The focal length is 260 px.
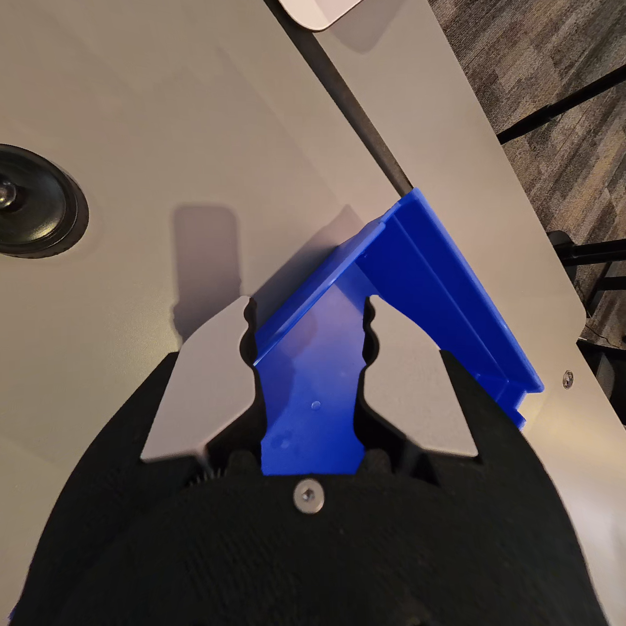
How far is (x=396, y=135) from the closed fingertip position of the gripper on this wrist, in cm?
24.7

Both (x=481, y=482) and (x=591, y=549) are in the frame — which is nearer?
(x=481, y=482)

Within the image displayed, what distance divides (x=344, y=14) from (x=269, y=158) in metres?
0.166

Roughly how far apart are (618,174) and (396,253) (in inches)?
112.22

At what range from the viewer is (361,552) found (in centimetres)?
4.3

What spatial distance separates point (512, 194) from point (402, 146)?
0.625 feet

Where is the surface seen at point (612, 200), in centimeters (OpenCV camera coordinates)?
(212.6, -80.1, 186.2)

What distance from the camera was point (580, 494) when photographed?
52.4cm

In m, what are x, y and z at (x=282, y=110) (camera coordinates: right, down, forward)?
(-0.027, -0.181, 0.234)

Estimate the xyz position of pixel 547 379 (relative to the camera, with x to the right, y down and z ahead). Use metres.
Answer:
(0.366, 0.104, 0.410)

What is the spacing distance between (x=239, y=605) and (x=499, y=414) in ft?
0.231

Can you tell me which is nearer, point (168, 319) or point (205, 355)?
point (205, 355)

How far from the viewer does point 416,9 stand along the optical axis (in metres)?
0.284

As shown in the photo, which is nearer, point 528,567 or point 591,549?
point 528,567

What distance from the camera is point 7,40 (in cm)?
16.6

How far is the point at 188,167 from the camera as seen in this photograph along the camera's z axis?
0.208 meters

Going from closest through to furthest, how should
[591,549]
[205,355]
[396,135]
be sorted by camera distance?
[205,355]
[396,135]
[591,549]

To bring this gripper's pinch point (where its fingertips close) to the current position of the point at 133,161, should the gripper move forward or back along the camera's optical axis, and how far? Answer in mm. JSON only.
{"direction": "forward", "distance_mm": 49}

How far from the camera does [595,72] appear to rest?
1726mm

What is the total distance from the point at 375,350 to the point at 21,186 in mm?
223

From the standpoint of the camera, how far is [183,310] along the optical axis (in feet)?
0.696

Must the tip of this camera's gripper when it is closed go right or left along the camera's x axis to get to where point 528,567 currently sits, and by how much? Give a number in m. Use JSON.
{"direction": "right", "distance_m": 0.037}

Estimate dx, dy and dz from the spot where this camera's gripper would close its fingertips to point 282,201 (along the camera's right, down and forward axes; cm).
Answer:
(-2.6, -9.5, 9.3)

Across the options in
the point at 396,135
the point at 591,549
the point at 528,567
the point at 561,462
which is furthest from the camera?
the point at 591,549

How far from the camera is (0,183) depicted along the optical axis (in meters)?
0.148

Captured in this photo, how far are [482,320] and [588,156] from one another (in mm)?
2476

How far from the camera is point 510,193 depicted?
0.357 m
